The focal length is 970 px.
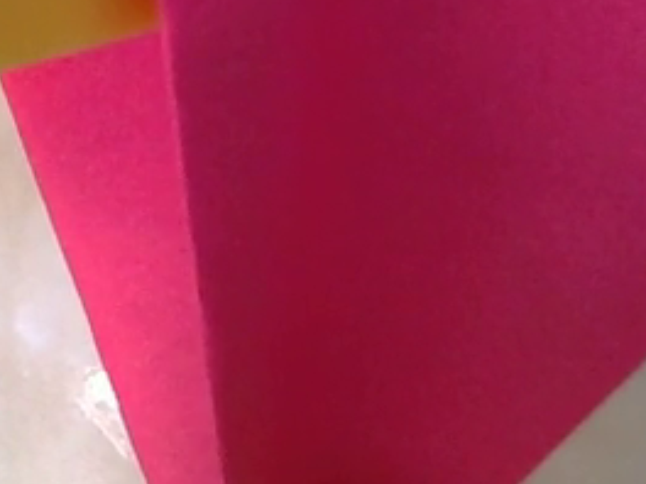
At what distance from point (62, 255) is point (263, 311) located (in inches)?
1.04

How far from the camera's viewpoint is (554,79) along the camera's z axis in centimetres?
8.0

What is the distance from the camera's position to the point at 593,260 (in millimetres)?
81

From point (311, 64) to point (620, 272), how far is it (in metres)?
0.032

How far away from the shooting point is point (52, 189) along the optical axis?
0.338 feet

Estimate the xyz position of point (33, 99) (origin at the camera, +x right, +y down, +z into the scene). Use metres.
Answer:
(-0.031, -0.016, 0.102)

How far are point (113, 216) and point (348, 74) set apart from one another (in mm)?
31

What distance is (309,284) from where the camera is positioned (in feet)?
0.299

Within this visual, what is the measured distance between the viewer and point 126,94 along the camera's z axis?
0.098 meters

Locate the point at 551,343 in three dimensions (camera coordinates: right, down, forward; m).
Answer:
(0.019, 0.009, 0.084)

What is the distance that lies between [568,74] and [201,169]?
3.4cm

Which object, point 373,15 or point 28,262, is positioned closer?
point 373,15

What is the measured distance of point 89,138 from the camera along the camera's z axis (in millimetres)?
100

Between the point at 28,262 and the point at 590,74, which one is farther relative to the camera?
the point at 28,262

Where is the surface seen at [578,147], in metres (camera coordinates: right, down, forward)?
(0.021, -0.008, 0.080)

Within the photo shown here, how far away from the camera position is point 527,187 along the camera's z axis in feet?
0.268

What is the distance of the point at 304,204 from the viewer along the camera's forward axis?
0.295 ft

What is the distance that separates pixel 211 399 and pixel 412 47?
4.0 centimetres

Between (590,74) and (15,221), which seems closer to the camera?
(590,74)

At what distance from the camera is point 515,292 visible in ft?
0.275
